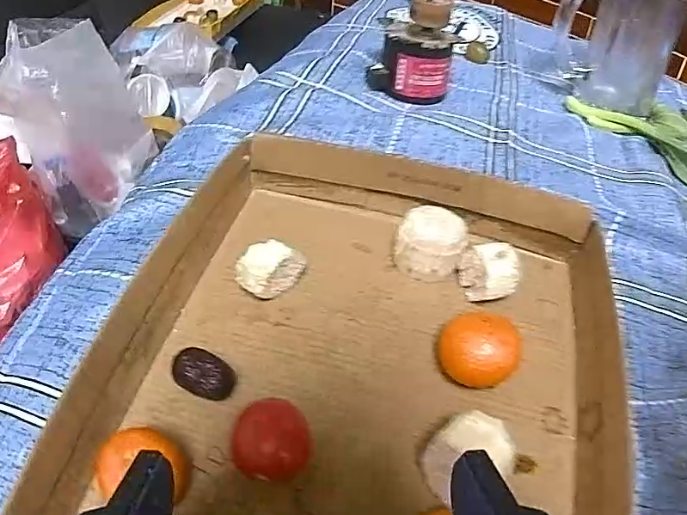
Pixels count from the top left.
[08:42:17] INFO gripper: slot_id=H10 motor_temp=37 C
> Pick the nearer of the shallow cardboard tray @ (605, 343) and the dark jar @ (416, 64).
The shallow cardboard tray is nearer.
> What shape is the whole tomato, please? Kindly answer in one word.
Round
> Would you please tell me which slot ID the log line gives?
The slot ID given in the log line is H10.
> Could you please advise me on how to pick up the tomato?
Grip it gently around its sides so that its soft skin isn't bruised or split.
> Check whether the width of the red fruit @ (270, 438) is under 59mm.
Yes.
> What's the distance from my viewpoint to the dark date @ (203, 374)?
Estimated at 209mm.
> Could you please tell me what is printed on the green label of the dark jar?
The label is actually pink.
